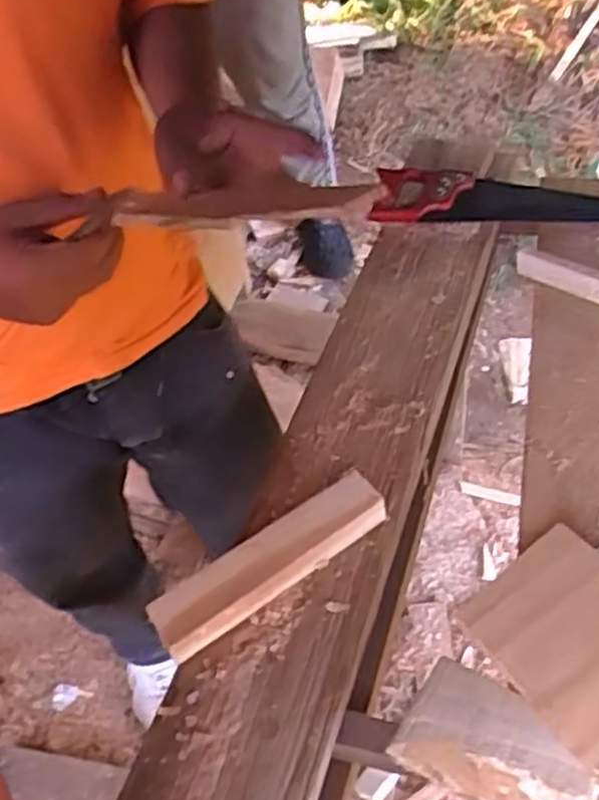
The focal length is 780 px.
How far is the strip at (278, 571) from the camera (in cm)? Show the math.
Endpoints: (160, 637), (375, 489)
Physical span ≈ 24.6 cm
Span in pixels = sqrt((375 - 160)^2 + (637 - 489)^2) = 261 px
Distance from the camera = focal length * physical span / span in pixels = 780 * 24.6 / 261 = 73.5 cm
